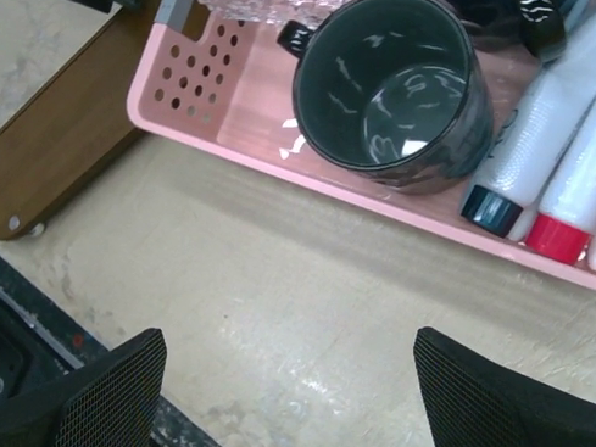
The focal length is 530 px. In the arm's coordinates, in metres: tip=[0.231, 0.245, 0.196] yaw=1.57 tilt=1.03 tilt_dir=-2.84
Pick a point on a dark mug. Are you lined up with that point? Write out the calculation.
Dark mug: at (390, 98)
Where the gripper would land if it went straight down: (433, 326)
Offset right in the picture ~ -0.013 m
Offset up in the picture ~ 0.138 m
Picture right, in the arm's axes = (cos(yaw), sin(yaw)) = (cos(1.57), sin(1.57)) = (0.001, 1.000)
Picture up, in the arm's axes = (-sin(yaw), cos(yaw)) = (-1.000, 0.001)
Move = offset right * picture right + offset up * picture up = -0.013 * (0.001, 1.000) + 0.138 * (-1.000, 0.001) = (-0.138, -0.013) m
New position = tip + move = (0.231, 0.245) + (-0.138, -0.013) = (0.093, 0.232) m
Distance to move = sqrt((-0.138)**2 + (-0.013)**2) = 0.139 m
Lined up (within 0.02 m)? 0.139 >= 0.02, so no
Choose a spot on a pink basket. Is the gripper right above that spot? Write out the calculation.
Pink basket: at (207, 99)
Where the gripper would land if it went straight down: (433, 326)
Offset right in the picture ~ -0.140 m
Offset up in the picture ~ 0.157 m
Picture right, in the arm's axes = (cos(yaw), sin(yaw)) = (cos(1.57), sin(1.57)) = (0.001, 1.000)
Picture up, in the arm's axes = (-sin(yaw), cos(yaw)) = (-1.000, 0.001)
Move = offset right * picture right + offset up * picture up = -0.140 * (0.001, 1.000) + 0.157 * (-1.000, 0.001) = (-0.157, -0.140) m
New position = tip + move = (0.231, 0.245) + (-0.157, -0.140) = (0.074, 0.105) m
Distance to move = sqrt((-0.157)**2 + (-0.140)**2) = 0.210 m
Lined up (within 0.02 m)? 0.210 >= 0.02, so no
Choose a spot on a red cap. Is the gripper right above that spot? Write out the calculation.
Red cap: at (556, 239)
Where the gripper would land if it went straight down: (433, 326)
Offset right in the picture ~ 0.070 m
Offset up in the picture ~ 0.042 m
Picture right, in the arm's axes = (cos(yaw), sin(yaw)) = (cos(1.57), sin(1.57)) = (0.001, 1.000)
Picture up, in the arm's axes = (-sin(yaw), cos(yaw)) = (-1.000, 0.001)
Move = offset right * picture right + offset up * picture up = 0.070 * (0.001, 1.000) + 0.042 * (-1.000, 0.001) = (-0.042, 0.070) m
New position = tip + move = (0.231, 0.245) + (-0.042, 0.070) = (0.189, 0.315) m
Distance to move = sqrt((-0.042)**2 + 0.070**2) = 0.082 m
Lined up (within 0.02 m)? 0.082 >= 0.02, so no
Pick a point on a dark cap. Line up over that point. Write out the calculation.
Dark cap: at (491, 211)
Where the gripper would land if it went straight down: (433, 326)
Offset right in the picture ~ 0.041 m
Offset up in the picture ~ 0.058 m
Picture right, in the arm's axes = (cos(yaw), sin(yaw)) = (cos(1.57), sin(1.57)) = (0.001, 1.000)
Picture up, in the arm's axes = (-sin(yaw), cos(yaw)) = (-1.000, 0.001)
Move = offset right * picture right + offset up * picture up = 0.041 * (0.001, 1.000) + 0.058 * (-1.000, 0.001) = (-0.058, 0.041) m
New position = tip + move = (0.231, 0.245) + (-0.058, 0.041) = (0.173, 0.286) m
Distance to move = sqrt((-0.058)**2 + 0.041**2) = 0.071 m
Lined up to begin with (within 0.02 m)? 0.071 >= 0.02, so no
